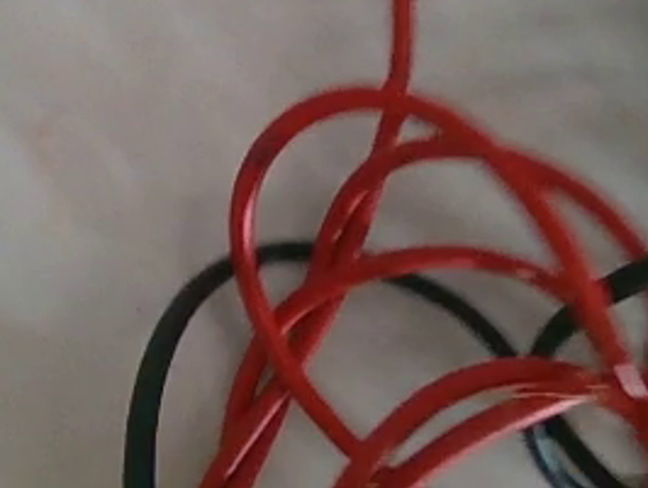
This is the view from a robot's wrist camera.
Prompt: what is distance between point (140,111) and point (154,242)
Give it in meters. Round it.
Response: 0.02 m

Prompt: Can you tell how far point (154,242) is from the camera?
A. 0.13 m B. 0.22 m
Response: A

Prompt: Estimate how far from the lens point (551,113) is.
A. 0.16 m B. 0.26 m
Response: A

